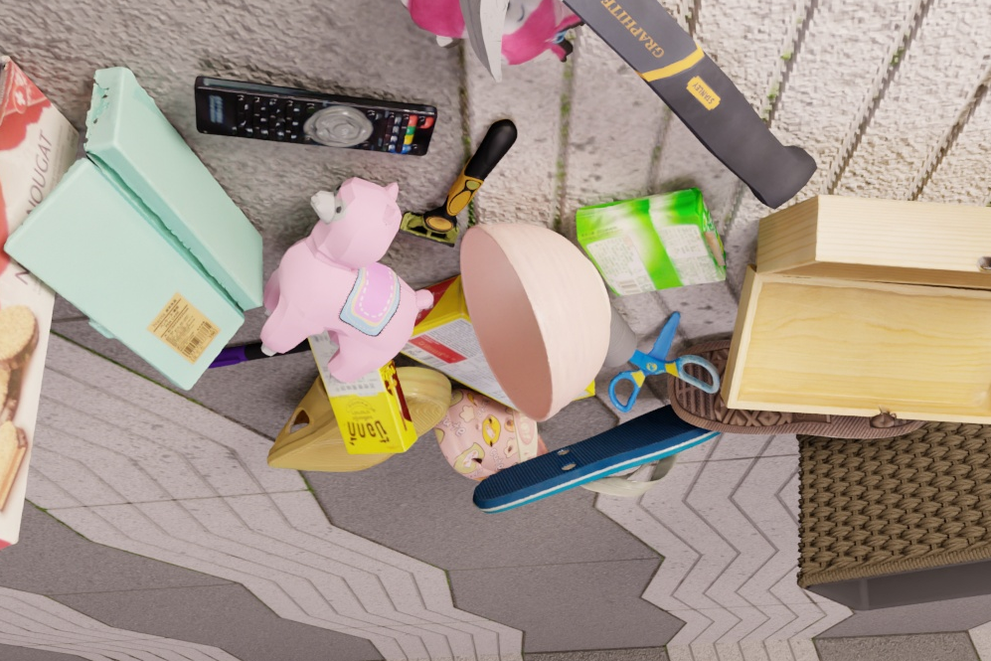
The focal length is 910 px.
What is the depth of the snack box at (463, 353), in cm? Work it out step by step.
Edges: (456, 276), (517, 409)
Physical span across the line of sight: about 13.3 cm
Span in pixels = sqrt((517 - 456)^2 + (409 - 276)^2) = 146 px
Distance from the camera = focal length * physical span / span in pixels = 910 * 13.3 / 146 = 82.9 cm
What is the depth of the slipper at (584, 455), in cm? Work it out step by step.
Edges: (476, 507), (686, 424)
Physical span across the line of sight: about 22.9 cm
Span in pixels = sqrt((686 - 476)^2 + (507 - 424)^2) = 226 px
Distance from the camera = focal length * physical span / span in pixels = 910 * 22.9 / 226 = 92.2 cm
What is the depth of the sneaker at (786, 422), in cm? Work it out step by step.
Edges: (692, 345), (905, 434)
Physical span across the line of sight: about 22.6 cm
Span in pixels = sqrt((905 - 692)^2 + (434 - 345)^2) = 231 px
Distance from the camera = focal length * physical span / span in pixels = 910 * 22.6 / 231 = 89.0 cm
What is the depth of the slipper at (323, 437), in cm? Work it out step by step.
Edges: (280, 433), (448, 408)
Physical span across the line of sight: about 16.8 cm
Span in pixels = sqrt((448 - 280)^2 + (433 - 408)^2) = 170 px
Distance from the camera = focal length * physical span / span in pixels = 910 * 16.8 / 170 = 89.9 cm
